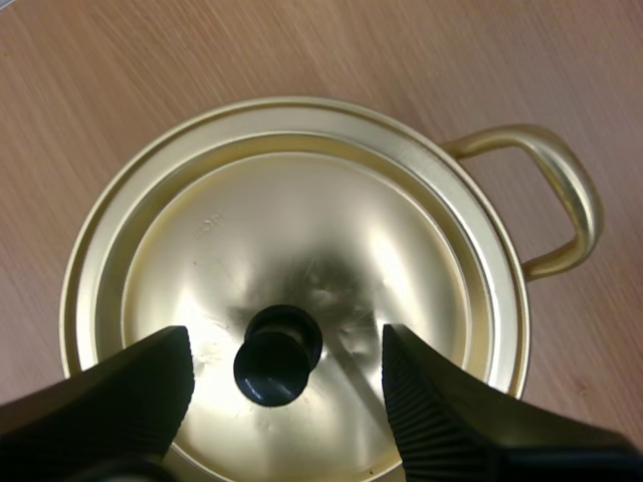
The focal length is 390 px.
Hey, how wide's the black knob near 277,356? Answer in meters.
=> 0.022 meters
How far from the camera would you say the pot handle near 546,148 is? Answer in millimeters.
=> 114 millimeters
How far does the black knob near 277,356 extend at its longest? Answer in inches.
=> 1.4 inches
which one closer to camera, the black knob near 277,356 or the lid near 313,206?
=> the black knob
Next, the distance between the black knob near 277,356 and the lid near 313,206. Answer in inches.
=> 2.2 inches
